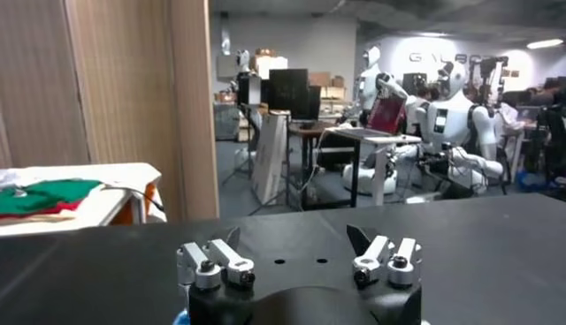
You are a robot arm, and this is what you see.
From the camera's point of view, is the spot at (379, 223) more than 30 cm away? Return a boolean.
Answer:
true
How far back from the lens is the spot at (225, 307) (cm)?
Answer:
14 cm
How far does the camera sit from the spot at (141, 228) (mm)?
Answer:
471 mm
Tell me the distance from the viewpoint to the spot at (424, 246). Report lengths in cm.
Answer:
55 cm
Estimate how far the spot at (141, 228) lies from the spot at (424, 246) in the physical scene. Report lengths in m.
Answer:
0.51 m
